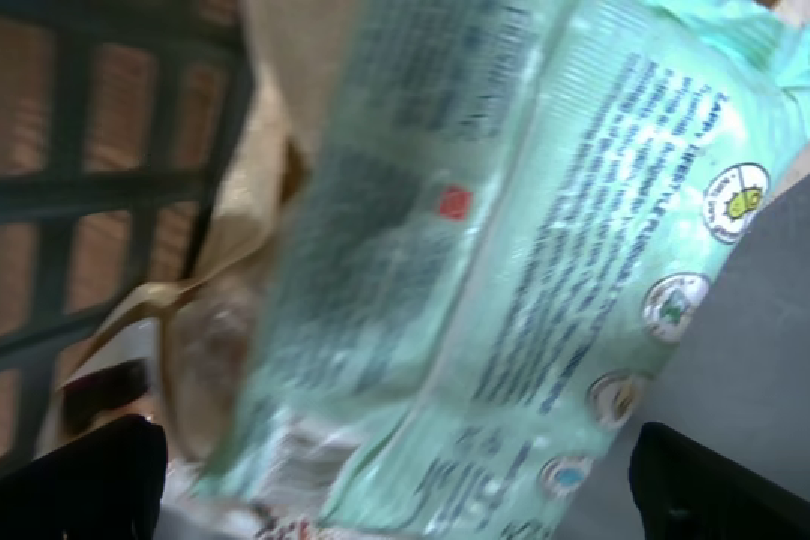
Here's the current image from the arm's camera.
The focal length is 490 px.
What would it take, sideways and vertically, for the arm to point at the green packet near (566, 141)? Answer in cm. A rough figure will do.
right: 3 cm, up: 6 cm
Horizontal alignment with the white barcode label near (312, 447) requires moving which way, left or right?
left
